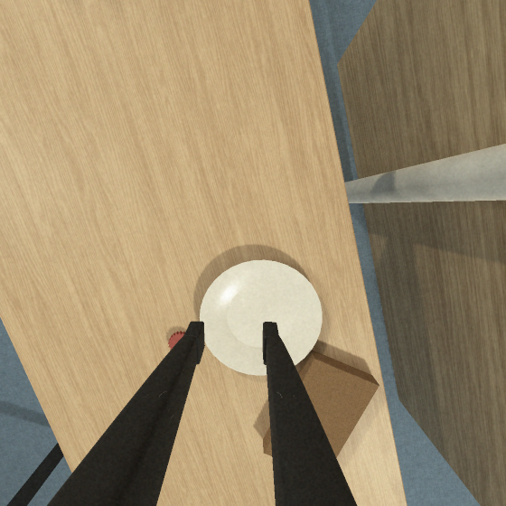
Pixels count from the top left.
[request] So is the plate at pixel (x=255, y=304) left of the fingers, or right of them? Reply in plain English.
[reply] Right, as far as I can tell.
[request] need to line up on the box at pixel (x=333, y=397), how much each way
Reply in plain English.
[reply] 5.1 inches to the right and 8.5 inches down, then it's aligned.
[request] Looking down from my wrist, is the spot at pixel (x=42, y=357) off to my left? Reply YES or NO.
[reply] YES.
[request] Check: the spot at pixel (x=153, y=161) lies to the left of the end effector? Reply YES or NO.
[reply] YES.
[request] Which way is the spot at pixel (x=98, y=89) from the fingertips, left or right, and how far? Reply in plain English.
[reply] Probably 7.2 inches to the left.
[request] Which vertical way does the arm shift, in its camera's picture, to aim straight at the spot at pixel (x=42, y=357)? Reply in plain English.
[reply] Down, toward the spot at pixel (x=42, y=357).
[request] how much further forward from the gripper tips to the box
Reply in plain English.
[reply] Roughly 7.6 inches ahead of the tips.
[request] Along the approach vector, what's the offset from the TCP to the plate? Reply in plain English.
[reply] It's 8.7 inches.
